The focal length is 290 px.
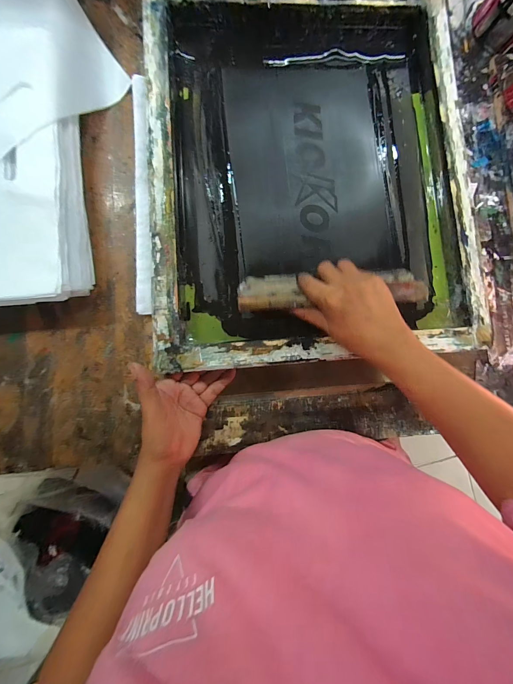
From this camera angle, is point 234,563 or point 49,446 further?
point 49,446

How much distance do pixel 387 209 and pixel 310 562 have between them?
0.442 metres

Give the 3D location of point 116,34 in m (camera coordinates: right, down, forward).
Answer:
(-0.217, -0.483, 0.409)

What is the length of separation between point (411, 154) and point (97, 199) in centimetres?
48.9

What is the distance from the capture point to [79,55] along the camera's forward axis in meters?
0.384

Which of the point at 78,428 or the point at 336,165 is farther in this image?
the point at 78,428

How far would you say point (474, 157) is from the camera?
0.407 meters

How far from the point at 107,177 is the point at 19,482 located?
1321mm

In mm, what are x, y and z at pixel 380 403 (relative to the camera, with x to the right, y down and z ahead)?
(192, 87, 440)

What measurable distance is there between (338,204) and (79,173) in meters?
0.379

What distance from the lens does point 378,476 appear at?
0.261m

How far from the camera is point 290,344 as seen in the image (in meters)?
0.384

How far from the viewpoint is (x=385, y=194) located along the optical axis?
41.2 centimetres

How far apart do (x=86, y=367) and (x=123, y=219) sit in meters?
0.220

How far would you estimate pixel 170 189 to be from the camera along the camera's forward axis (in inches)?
14.80

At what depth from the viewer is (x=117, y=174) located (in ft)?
1.405

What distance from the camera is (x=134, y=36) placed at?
417 millimetres

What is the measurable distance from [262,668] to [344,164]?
521mm

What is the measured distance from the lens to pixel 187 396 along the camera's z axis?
1.362 ft

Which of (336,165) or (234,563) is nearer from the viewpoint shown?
(234,563)

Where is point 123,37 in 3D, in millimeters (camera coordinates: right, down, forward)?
(-209, -484, 413)
